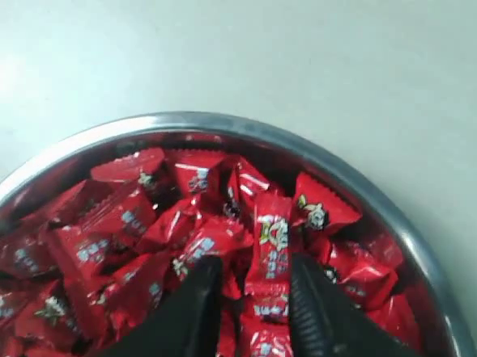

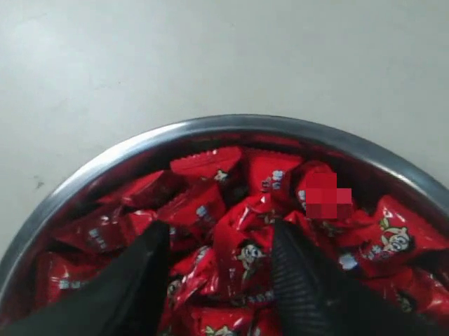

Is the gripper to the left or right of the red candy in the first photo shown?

Left.

